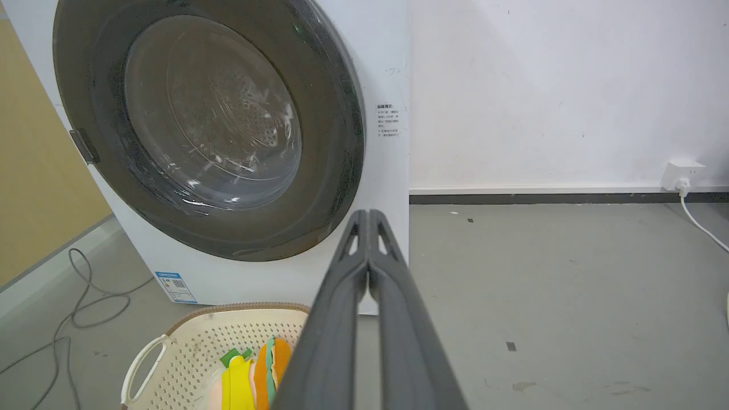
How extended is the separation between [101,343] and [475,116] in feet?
3.985

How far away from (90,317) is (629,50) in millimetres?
1663

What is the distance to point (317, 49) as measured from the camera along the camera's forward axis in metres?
0.319

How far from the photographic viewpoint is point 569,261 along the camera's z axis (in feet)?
2.498

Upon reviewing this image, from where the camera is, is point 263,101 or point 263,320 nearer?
point 263,101

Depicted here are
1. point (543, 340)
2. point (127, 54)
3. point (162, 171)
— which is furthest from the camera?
point (543, 340)

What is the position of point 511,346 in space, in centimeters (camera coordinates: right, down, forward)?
(31.3, 30.4, 58.1)

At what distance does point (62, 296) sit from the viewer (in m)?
0.820

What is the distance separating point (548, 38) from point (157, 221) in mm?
1047

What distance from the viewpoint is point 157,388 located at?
45.6 cm

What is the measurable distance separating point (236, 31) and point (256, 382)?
0.548m

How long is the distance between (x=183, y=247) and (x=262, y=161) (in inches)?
11.22

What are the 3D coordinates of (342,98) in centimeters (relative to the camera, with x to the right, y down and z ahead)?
(-2.5, -12.9, 34.3)

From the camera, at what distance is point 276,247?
50.6 centimetres

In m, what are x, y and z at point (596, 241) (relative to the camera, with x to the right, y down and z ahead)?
(0.693, 0.115, 0.811)

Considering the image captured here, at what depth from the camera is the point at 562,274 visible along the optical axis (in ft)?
2.375

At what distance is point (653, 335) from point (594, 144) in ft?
1.893

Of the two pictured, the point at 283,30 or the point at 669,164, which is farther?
the point at 669,164

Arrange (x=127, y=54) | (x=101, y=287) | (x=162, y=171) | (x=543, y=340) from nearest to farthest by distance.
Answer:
(x=127, y=54) < (x=162, y=171) < (x=543, y=340) < (x=101, y=287)

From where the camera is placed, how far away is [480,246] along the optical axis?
33.38 inches

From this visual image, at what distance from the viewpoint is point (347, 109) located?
0.349 metres

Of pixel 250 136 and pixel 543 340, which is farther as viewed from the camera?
pixel 543 340

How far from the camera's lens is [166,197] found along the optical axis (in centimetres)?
50.7
